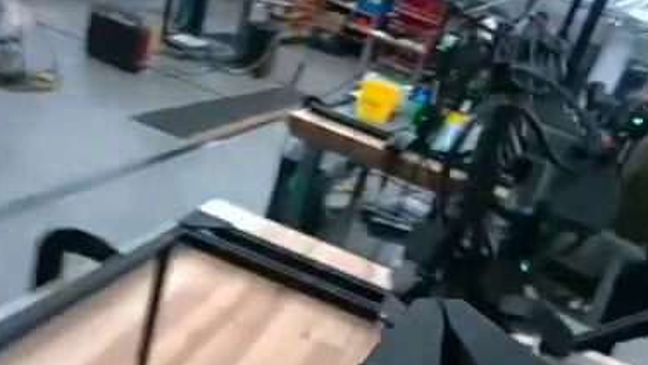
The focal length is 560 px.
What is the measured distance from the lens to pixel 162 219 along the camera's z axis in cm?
269.6

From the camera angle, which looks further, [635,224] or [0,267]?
[0,267]

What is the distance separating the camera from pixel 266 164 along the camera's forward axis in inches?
146.62

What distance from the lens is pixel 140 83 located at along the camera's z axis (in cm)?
457.4

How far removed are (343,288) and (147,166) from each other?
261.2cm

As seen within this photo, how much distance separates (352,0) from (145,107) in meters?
2.062

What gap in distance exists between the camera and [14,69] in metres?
3.897

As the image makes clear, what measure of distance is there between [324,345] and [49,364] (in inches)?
11.35

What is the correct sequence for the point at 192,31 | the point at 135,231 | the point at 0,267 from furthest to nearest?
the point at 192,31 > the point at 135,231 > the point at 0,267

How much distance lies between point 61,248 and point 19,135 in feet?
9.038

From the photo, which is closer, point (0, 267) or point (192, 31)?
point (0, 267)

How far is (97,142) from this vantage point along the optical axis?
3.312 meters

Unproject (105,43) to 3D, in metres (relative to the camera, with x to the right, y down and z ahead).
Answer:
(-1.677, -1.070, 4.714)

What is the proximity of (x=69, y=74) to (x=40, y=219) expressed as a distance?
2.162m

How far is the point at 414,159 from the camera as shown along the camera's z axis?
1714mm

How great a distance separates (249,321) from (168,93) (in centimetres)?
410.4

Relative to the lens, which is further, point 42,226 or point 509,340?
point 42,226

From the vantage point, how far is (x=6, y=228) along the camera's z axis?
2.301 metres

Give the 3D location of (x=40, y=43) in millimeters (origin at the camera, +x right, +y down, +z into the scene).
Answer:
(-2134, -1042, 4656)

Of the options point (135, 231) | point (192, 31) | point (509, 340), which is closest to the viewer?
point (509, 340)

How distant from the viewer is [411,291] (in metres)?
0.764

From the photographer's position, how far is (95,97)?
3.976m

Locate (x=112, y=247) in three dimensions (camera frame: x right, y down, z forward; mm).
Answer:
(-242, 77, 680)
